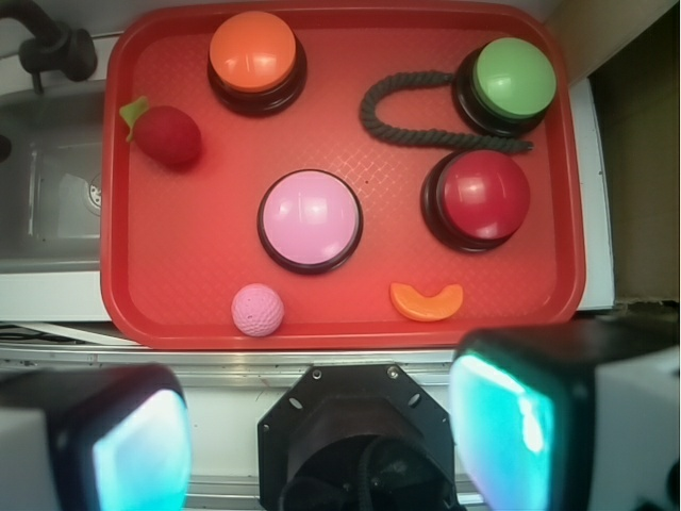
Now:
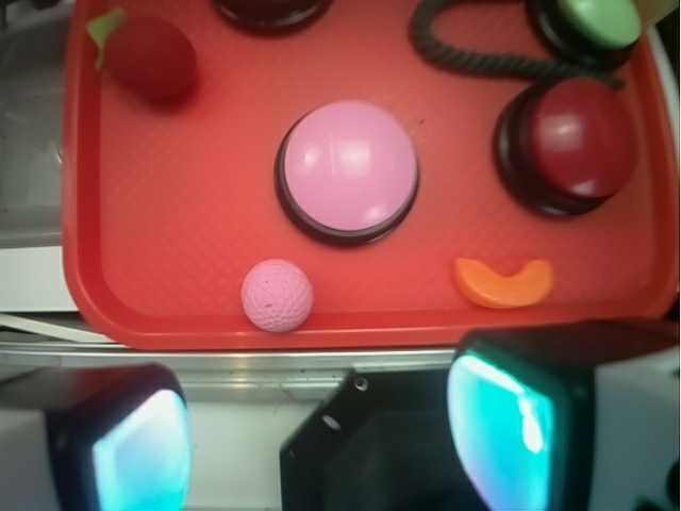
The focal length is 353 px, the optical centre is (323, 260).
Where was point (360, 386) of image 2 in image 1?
[316, 377]
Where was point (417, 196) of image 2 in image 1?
[362, 237]
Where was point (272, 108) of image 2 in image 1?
[257, 171]
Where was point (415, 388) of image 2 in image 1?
[357, 378]
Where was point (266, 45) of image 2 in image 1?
[253, 124]
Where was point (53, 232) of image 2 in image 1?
[90, 261]
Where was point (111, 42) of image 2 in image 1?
[138, 123]
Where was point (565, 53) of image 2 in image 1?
[479, 127]
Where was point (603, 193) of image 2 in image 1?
[502, 235]
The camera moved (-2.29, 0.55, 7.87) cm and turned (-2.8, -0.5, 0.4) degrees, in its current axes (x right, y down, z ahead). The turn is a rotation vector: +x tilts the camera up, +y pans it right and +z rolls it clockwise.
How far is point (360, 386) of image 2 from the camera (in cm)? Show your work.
Match in image 1: (316, 377)
Lens distortion: small
With the camera's turn undone = (316, 377) rotated by (2.8, 0.5, -0.4) degrees = (320, 358)
Disparity in x = 320 - 360 = -40 px
Pixels from centre = 320 - 323 = -3 px
Depth = (focal length * move right - pixels from centre * move ahead) / disparity = (353 * (-2.29) - (-3) * 7.87) / (-40) = (-808.37 - (-23.61)) / (-40) = -784.76 / (-40) = 19.6 cm
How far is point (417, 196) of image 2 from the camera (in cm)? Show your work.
Match in image 1: (362, 237)
Lens distortion: small
With the camera's turn undone = (362, 237) rotated by (2.8, 0.5, -0.4) degrees = (365, 219)
Disparity in x = 365 - 417 = -52 px
Pixels from centre = 365 - 323 = 42 px
Depth = (focal length * move right - pixels from centre * move ahead) / disparity = (353 * (-2.29) - 42 * 7.87) / (-52) = (-808.37 - 330.54) / (-52) = -1138.91 / (-52) = 21.9 cm
